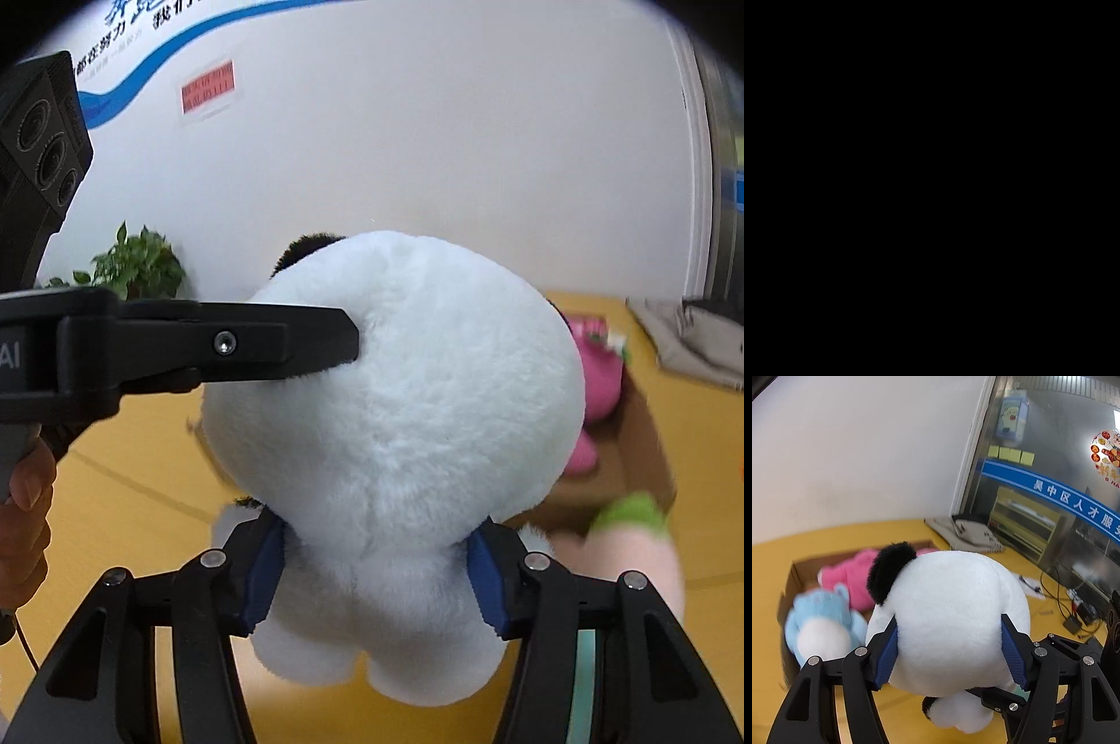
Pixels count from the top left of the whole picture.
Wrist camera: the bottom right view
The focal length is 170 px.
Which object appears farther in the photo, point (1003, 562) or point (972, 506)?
point (972, 506)

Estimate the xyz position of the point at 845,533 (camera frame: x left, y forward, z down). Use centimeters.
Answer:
(42.1, 72.6, -12.6)

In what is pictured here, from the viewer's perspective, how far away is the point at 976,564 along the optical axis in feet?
0.379

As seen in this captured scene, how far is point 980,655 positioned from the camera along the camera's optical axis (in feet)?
0.297

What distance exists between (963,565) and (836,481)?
0.822 meters

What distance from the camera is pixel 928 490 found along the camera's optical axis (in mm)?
969

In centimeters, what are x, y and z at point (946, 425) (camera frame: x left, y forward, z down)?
(-4.3, 76.9, -76.1)

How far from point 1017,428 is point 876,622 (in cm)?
116.9

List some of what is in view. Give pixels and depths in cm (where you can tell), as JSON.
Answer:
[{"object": "grey cloth bag", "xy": [969, 534], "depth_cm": 78.8}, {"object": "big white plush panda", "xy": [952, 616], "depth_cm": 9.5}, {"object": "pink plush", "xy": [851, 574], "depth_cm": 37.0}, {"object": "cardboard box", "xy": [789, 580]}, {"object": "blue plush", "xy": [822, 628], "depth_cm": 21.5}]

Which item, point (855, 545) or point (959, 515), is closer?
point (855, 545)

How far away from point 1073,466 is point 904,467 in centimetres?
85.3

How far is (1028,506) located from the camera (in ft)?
2.717

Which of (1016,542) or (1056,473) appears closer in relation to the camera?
(1056,473)

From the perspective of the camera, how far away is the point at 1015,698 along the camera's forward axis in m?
0.089

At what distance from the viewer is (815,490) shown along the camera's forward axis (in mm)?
618

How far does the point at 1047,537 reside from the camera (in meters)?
0.763

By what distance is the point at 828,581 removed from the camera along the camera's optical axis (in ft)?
1.209

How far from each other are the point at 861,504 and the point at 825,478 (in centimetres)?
24.6
